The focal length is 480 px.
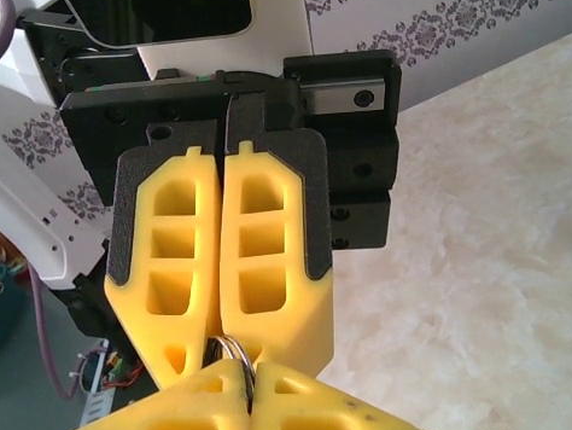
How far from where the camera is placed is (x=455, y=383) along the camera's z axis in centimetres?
38.1

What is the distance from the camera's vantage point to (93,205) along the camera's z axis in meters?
0.81

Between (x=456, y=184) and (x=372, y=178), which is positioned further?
(x=456, y=184)

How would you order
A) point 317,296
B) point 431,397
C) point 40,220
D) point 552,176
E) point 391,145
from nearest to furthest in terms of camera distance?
point 317,296 → point 391,145 → point 431,397 → point 40,220 → point 552,176

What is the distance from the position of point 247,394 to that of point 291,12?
0.330ft

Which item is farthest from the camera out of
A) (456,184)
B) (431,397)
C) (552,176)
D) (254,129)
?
(456,184)

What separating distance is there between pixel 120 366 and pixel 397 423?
1.787 ft

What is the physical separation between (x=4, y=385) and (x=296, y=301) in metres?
0.70

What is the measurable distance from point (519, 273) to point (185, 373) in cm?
40.1

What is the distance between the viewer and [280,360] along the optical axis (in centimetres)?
10.0

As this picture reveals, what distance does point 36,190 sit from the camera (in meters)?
0.43

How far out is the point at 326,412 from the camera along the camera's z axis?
0.07 meters

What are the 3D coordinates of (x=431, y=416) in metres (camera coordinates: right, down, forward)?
(0.110, 0.153, 0.370)

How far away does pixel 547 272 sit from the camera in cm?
41.9

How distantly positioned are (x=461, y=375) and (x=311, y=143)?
32.7 cm

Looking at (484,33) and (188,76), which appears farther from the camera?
(484,33)

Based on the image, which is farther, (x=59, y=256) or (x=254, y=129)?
(x=59, y=256)

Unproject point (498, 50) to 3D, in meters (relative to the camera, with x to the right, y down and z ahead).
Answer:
(0.317, -0.247, 0.728)

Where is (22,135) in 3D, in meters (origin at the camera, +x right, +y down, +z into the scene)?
(-0.424, -0.127, 0.728)

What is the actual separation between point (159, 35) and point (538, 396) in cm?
36.0

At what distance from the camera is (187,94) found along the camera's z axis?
0.439 ft

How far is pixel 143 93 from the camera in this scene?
13.6 cm

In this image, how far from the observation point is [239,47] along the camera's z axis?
0.470ft
